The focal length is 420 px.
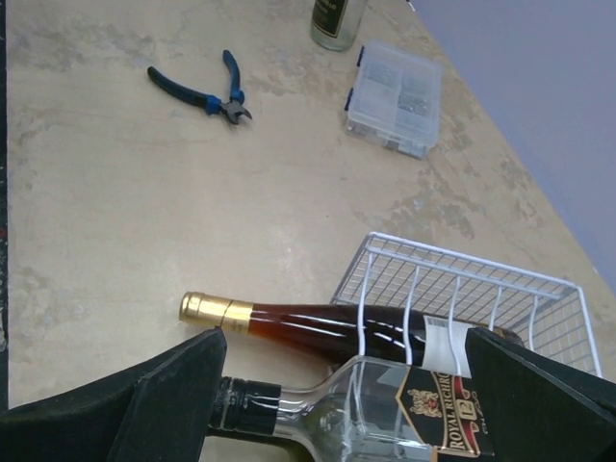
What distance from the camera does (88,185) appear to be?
48.3 centimetres

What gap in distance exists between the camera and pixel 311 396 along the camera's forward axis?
0.26 m

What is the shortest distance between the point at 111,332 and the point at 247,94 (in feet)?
1.23

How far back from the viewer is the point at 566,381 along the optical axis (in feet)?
0.28

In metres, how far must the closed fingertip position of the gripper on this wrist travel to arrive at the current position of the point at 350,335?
0.23

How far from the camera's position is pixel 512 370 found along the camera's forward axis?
10.1cm

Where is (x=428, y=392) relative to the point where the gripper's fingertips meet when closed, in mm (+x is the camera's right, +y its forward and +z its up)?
(61, 103, -61)

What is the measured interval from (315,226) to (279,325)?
0.17 metres

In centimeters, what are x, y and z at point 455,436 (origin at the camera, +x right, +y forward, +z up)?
(8.4, 22.9, -11.7)

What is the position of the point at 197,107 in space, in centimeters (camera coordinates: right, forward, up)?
(-14.7, 58.2, 16.6)

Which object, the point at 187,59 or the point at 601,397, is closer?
the point at 601,397

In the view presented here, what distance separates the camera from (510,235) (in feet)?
1.88

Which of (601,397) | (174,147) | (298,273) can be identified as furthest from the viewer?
(174,147)

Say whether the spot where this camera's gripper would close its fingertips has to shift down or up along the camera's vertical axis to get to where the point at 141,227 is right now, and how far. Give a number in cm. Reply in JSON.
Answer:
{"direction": "up", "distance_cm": 4.1}

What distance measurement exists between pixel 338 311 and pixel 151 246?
21.1 cm

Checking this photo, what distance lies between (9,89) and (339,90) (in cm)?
42.9

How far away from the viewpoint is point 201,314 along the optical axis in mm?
382

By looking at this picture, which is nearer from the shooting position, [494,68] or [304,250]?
[304,250]

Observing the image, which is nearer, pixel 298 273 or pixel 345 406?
pixel 345 406

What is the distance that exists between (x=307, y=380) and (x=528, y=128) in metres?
0.55

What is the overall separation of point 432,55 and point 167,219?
0.60 metres

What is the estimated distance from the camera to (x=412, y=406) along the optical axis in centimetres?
23.7

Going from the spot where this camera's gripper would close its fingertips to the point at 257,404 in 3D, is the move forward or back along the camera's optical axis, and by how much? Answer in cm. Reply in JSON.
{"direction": "forward", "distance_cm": 9.8}

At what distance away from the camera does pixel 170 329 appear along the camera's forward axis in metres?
0.41

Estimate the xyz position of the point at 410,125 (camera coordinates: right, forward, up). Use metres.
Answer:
(0.149, 0.596, 0.153)

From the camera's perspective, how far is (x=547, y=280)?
1.132 ft

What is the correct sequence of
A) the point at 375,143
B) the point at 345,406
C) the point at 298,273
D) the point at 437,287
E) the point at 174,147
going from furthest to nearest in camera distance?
1. the point at 375,143
2. the point at 174,147
3. the point at 298,273
4. the point at 437,287
5. the point at 345,406
